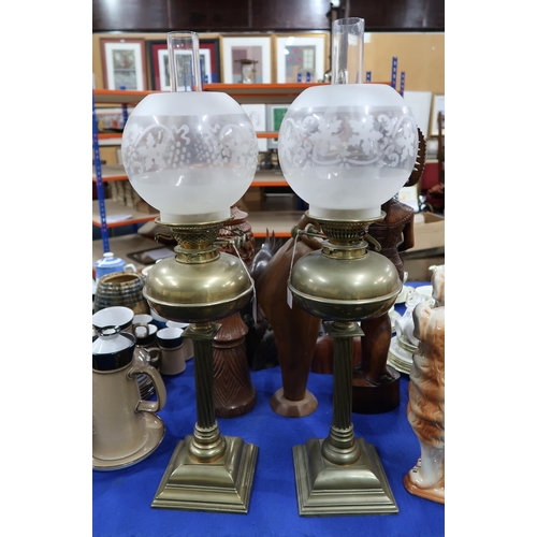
Which would need a longer box to fit in, the wooden carved sculpture @ [380, 329] or the ceramic jug @ [122, 401]? Answer: wooden carved sculpture
The carved wooden figure @ [234, 340], length end to end, in inches? Answer: 13.7
Work out which of the carved wooden figure @ [234, 340] and the ceramic figurine @ [427, 403] is closer to the camera. Answer: ceramic figurine
